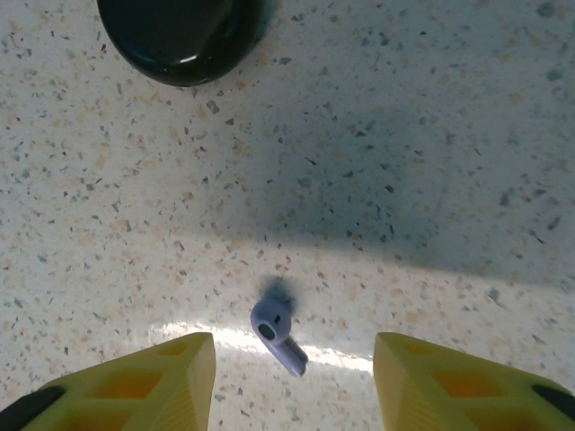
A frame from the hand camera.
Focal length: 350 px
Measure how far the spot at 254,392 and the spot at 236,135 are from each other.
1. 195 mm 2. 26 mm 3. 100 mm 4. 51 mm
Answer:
3.
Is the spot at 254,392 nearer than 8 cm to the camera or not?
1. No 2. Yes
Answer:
1.
